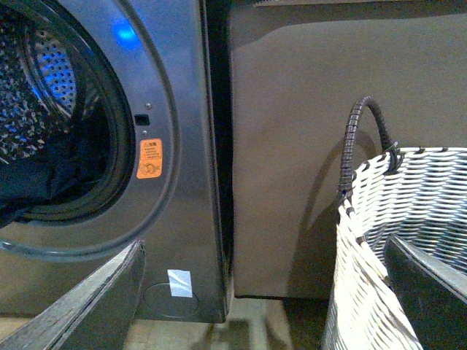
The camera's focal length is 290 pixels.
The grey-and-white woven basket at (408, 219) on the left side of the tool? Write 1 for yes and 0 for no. 0
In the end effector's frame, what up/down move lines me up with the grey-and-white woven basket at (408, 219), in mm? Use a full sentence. The up/down move of the end effector in its own frame that lines it up with the grey-and-white woven basket at (408, 219) is 175 mm down.
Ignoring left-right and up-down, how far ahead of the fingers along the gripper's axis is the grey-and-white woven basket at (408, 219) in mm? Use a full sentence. Projected onto the approach axis, the distance from the fingertips to the grey-and-white woven basket at (408, 219) comes to 236 mm.
